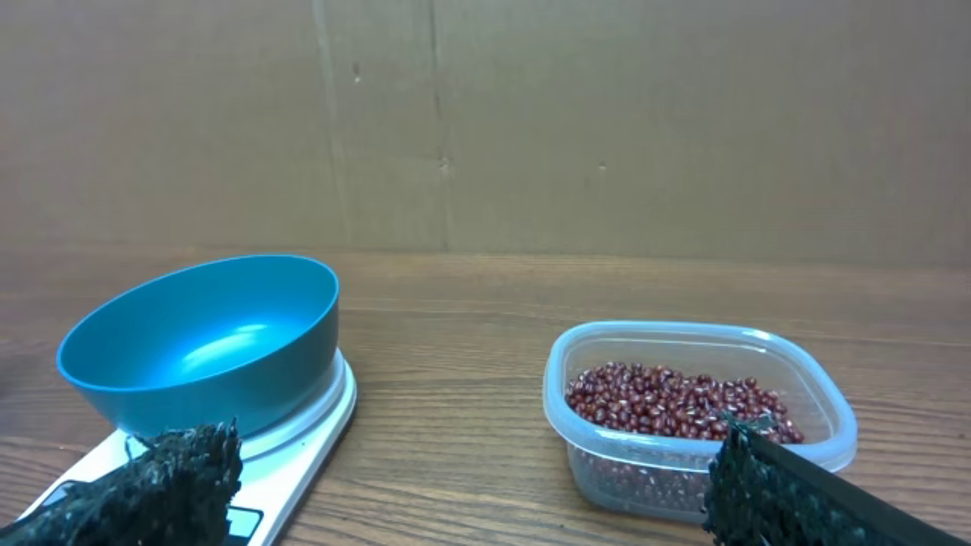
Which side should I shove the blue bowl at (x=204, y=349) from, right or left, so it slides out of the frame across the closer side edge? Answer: right
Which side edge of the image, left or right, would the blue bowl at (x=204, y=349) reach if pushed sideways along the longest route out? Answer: right
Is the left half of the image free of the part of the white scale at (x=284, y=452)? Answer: no
